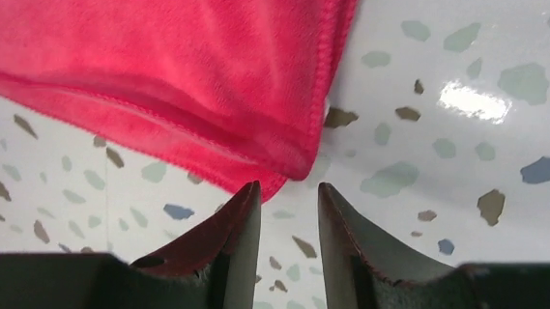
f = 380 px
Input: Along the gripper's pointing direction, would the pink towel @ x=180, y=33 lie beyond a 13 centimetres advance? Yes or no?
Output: no
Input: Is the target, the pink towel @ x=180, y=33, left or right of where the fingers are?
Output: left
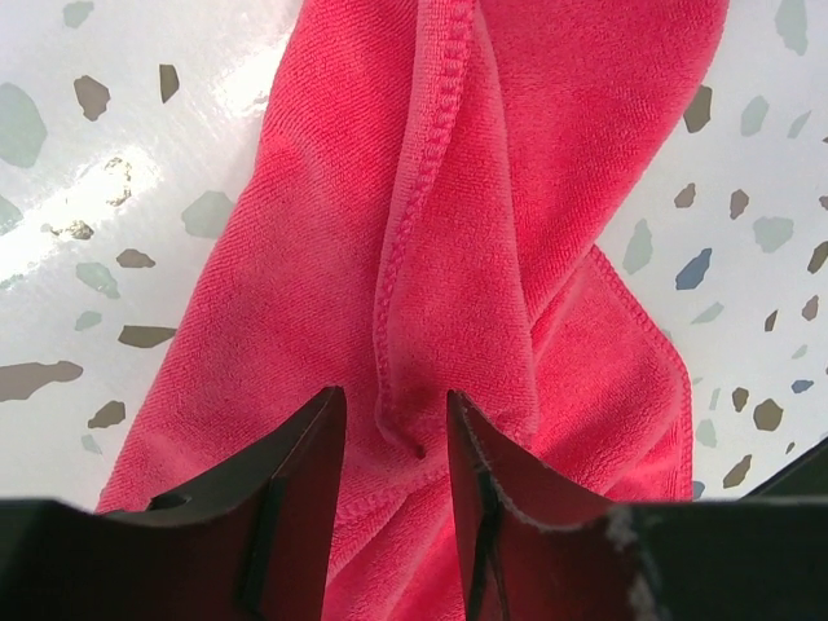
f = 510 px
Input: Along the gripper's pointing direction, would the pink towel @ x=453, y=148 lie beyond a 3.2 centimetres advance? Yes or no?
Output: yes
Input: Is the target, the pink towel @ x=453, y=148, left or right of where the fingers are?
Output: right
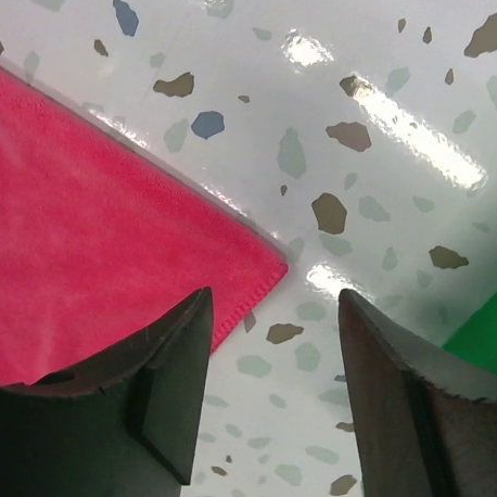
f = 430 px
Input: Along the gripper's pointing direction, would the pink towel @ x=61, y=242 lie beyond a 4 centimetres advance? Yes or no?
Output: yes
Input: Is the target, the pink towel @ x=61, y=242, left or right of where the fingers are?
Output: left
